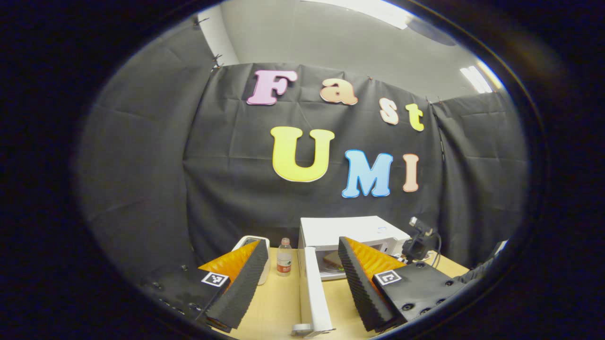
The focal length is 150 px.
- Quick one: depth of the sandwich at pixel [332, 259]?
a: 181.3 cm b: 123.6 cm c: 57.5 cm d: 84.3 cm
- c
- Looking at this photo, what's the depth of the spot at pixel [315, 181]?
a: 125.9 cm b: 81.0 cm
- b
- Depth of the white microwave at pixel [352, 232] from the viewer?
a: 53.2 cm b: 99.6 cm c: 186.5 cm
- a
